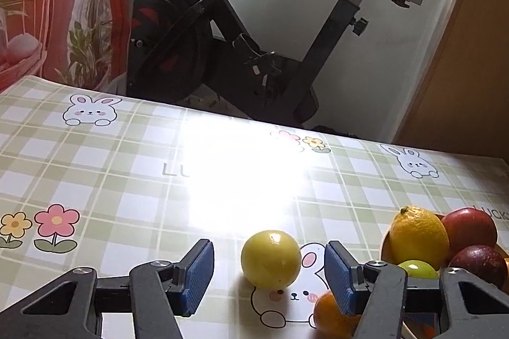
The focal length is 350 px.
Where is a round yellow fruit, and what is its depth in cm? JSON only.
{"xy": [270, 257], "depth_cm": 24.3}
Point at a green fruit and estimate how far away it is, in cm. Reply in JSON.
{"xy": [422, 268], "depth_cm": 25.3}
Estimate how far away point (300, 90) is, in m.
1.064
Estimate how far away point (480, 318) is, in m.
0.063
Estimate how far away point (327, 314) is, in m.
0.222
